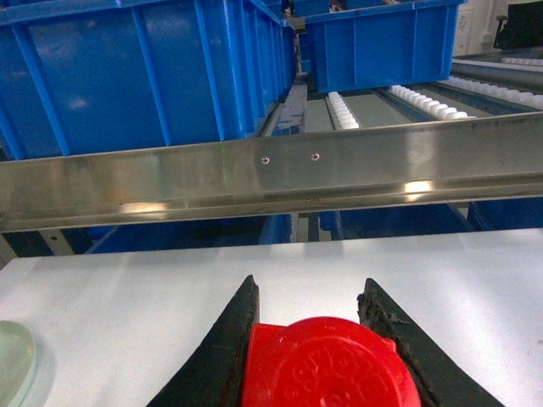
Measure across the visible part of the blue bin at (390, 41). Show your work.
Physical span ~ 31.5 cm
Opposite edges: (313, 50), (454, 35)
Span in the image = sqrt((454 - 313)**2 + (50 - 35)**2) = 142 px
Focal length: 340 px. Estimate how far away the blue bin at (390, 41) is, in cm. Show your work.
Depth = focal length * physical span / span in the image = 340 * 31.5 / 142 = 75.4 cm
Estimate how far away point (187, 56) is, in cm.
34.1
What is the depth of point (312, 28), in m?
0.77
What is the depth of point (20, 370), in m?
0.37
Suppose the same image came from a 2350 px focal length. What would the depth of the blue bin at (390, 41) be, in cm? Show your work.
Depth = focal length * physical span / span in the image = 2350 * 31.5 / 142 = 521.3 cm
